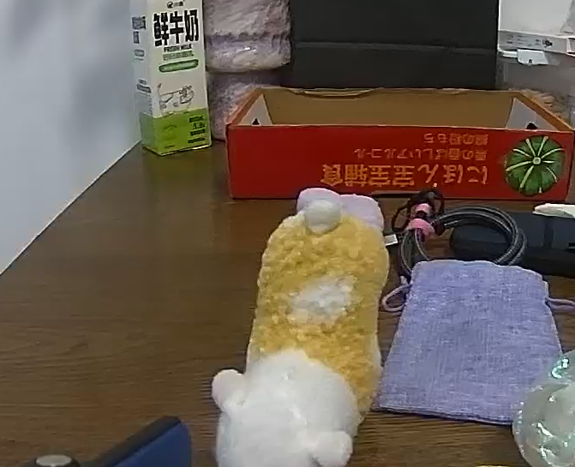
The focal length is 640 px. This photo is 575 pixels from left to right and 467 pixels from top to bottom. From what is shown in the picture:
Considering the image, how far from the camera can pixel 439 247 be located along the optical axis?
0.48 metres

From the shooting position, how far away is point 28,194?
3.293ft

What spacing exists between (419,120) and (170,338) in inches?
20.00

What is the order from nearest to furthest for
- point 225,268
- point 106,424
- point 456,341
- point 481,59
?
point 106,424 < point 456,341 < point 225,268 < point 481,59

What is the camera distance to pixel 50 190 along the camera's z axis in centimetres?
99.7

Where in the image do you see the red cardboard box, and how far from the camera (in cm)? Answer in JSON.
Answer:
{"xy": [401, 161], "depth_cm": 57.5}

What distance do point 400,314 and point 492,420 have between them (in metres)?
0.12

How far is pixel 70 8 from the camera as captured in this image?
2.916ft

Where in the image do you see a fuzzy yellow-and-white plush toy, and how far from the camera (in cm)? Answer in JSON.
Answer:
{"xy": [306, 361], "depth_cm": 25.1}

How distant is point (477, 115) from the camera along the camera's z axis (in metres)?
0.77

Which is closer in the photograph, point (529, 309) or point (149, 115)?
point (529, 309)

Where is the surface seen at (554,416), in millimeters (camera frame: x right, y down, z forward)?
(101, 71, 224)

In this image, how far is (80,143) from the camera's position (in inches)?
37.98

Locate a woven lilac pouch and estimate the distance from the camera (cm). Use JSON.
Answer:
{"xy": [467, 340], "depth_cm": 34.6}

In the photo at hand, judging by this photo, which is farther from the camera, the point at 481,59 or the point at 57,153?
the point at 57,153

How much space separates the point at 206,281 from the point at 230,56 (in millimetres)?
408

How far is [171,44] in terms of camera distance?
73.9 cm

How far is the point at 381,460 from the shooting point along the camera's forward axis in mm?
270

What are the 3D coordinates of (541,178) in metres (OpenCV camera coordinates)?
(0.238, -0.054, 0.570)

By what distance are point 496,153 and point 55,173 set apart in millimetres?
708
